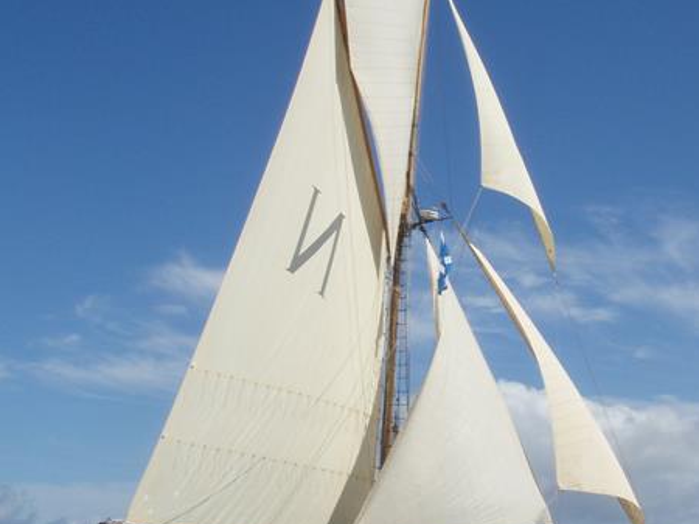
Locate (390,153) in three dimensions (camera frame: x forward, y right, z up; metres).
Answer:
(44.57, 1.76, 4.59)

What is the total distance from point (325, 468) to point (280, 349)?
499 cm

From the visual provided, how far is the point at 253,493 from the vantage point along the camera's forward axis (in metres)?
39.2

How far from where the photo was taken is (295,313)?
40.7 m

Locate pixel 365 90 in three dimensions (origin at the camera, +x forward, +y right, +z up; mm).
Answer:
(44195, 705, 7123)

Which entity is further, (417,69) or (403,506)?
(417,69)

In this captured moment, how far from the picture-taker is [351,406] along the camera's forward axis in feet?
137

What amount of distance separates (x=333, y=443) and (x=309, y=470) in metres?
1.44

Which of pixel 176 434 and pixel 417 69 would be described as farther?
pixel 417 69

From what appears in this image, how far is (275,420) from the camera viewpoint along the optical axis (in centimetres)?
3956

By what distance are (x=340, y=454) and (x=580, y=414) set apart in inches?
373

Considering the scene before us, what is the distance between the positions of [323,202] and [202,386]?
889cm

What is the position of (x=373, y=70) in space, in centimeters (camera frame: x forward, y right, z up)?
(4453, 104, 803)

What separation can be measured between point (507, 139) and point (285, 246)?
10.2 metres

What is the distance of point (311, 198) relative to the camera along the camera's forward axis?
137 ft

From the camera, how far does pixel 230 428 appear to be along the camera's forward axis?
38694 mm

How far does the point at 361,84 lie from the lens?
4412cm

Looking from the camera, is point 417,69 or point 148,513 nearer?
point 148,513

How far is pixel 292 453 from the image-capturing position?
39845mm

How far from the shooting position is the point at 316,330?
135ft

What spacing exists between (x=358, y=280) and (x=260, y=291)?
479cm
